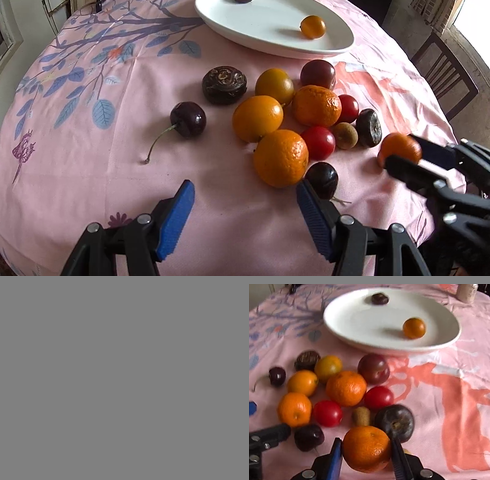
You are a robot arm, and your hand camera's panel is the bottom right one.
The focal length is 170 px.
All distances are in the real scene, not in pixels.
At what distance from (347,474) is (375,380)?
4.30 inches

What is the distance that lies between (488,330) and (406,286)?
1.001 feet

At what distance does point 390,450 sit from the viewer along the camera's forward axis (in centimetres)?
10.9

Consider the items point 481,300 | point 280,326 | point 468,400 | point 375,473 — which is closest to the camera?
point 375,473

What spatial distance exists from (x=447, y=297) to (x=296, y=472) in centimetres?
57.0

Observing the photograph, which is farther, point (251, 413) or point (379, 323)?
point (379, 323)

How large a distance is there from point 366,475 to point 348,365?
0.151m

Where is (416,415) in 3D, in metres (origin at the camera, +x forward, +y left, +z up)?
(0.185, -0.055, -0.038)

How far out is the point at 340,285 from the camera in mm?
487

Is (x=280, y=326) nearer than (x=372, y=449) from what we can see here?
No

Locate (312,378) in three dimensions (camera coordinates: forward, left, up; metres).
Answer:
(0.190, 0.067, 0.005)

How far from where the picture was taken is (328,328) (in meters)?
0.246

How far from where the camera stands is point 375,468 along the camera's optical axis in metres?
0.104

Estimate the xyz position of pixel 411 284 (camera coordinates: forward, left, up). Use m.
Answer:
(0.515, -0.148, 0.357)

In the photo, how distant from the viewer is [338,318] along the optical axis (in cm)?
30.1

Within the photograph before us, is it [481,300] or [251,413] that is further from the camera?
[481,300]

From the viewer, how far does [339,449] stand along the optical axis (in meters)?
0.105

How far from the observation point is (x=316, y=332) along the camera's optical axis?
0.302 m

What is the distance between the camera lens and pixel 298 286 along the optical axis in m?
0.535

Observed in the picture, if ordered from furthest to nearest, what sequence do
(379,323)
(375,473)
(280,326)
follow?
(280,326)
(379,323)
(375,473)

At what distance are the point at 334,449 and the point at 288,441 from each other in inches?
3.73

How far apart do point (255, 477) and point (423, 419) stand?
17.5 cm

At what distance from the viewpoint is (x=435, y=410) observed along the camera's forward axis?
0.618 feet
